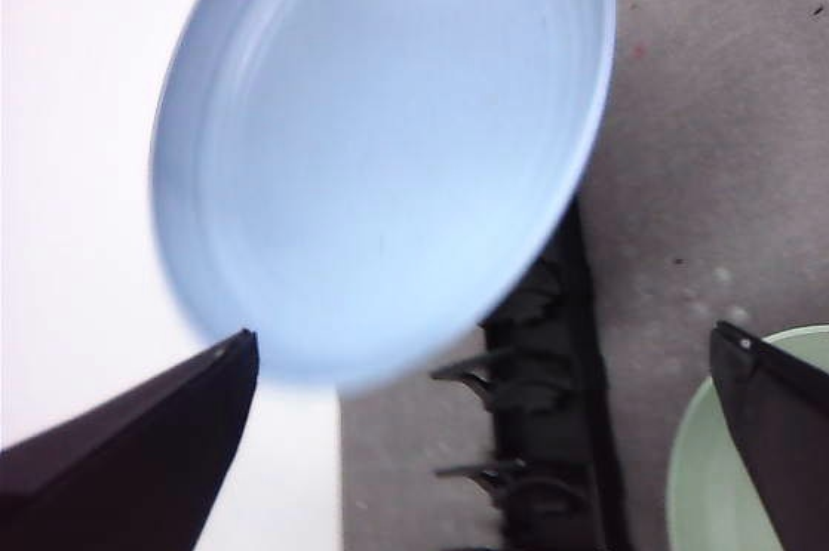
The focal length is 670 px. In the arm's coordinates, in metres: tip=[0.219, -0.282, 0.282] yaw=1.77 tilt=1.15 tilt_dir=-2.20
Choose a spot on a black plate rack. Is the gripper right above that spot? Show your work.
Black plate rack: at (549, 449)
Going straight down, the gripper lands: right of the picture
Gap right in the picture: about -0.283 m
Gap up in the picture: about -0.003 m
Picture right, in the arm's axes = (cos(yaw), sin(yaw)) = (cos(1.77), sin(1.77)) = (-0.198, 0.980)
Picture up, in the arm's axes = (-sin(yaw), cos(yaw)) = (-0.980, -0.198)
Move = gap right * picture right + gap up * picture up = -0.283 * (-0.198, 0.980) + (-0.003) * (-0.980, -0.198) = (0.059, -0.277) m
Goal = tip + move = (0.219, -0.282) + (0.059, -0.277) = (0.278, -0.559) m
Distance to move = sqrt(0.059^2 + (-0.277)^2) = 0.283 m
Lined up (within 0.02 m)? 0.283 >= 0.02, so no
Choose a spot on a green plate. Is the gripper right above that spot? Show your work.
Green plate: at (699, 493)
Going straight down, the gripper lands: right of the picture
Gap right in the picture: about -0.161 m
Gap up in the picture: about -0.031 m
Picture right, in the arm's axes = (cos(yaw), sin(yaw)) = (cos(1.77), sin(1.77)) = (-0.198, 0.980)
Picture up, in the arm's axes = (-sin(yaw), cos(yaw)) = (-0.980, -0.198)
Move = gap right * picture right + gap up * picture up = -0.161 * (-0.198, 0.980) + (-0.031) * (-0.980, -0.198) = (0.062, -0.152) m
Goal = tip + move = (0.219, -0.282) + (0.062, -0.152) = (0.281, -0.434) m
Distance to move = sqrt(0.062^2 + (-0.152)^2) = 0.164 m
Lined up (within 0.02 m)? 0.164 >= 0.02, so no
